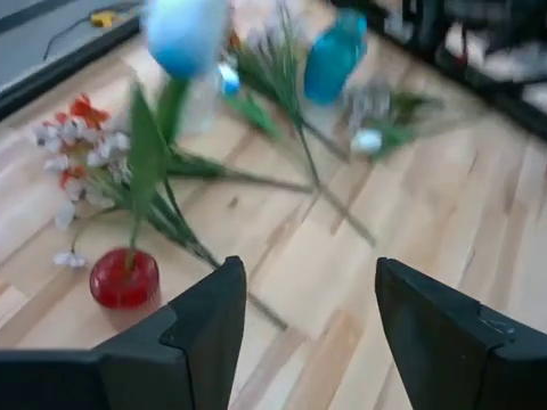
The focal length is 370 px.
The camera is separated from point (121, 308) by 10.9 in.
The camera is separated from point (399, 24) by 27.8 in.
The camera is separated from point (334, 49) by 20.1 in.
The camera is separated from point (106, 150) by 15.1 in.
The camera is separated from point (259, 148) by 20.4 in.
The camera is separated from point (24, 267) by 14.7 in.
